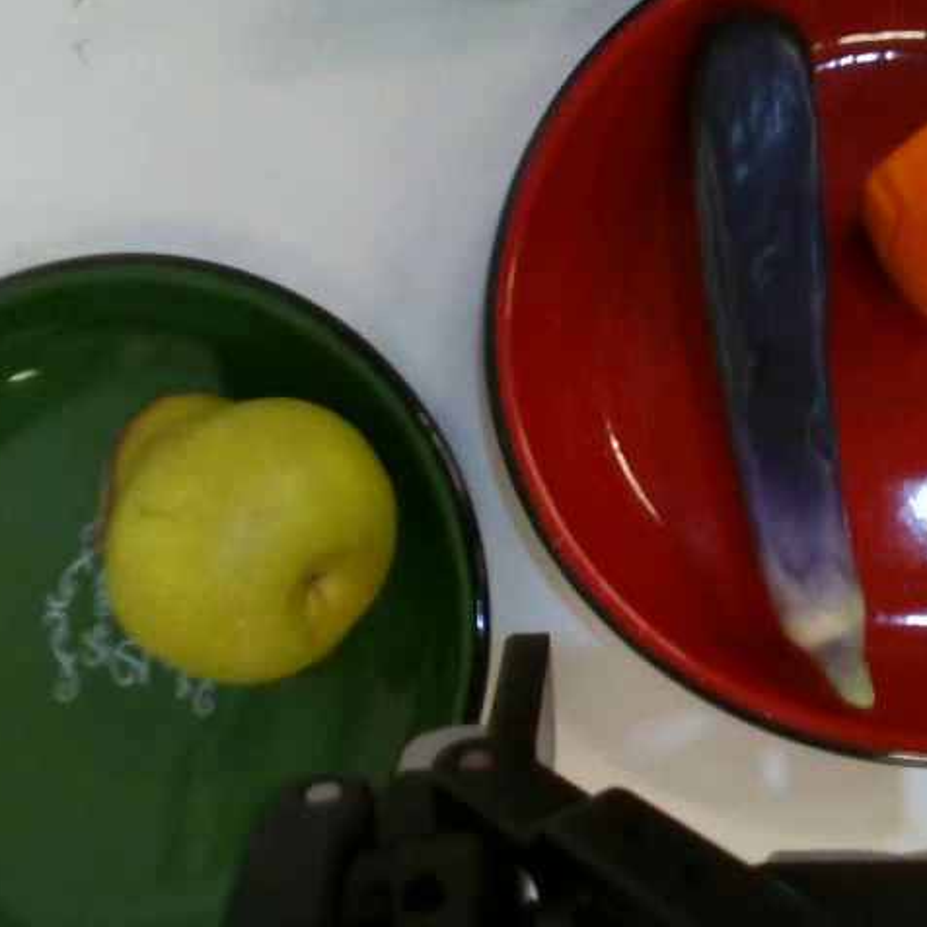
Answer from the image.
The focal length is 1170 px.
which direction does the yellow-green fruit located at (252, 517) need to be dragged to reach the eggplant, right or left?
right
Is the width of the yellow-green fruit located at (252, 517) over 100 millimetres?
nope
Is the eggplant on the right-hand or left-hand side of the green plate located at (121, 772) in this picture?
right
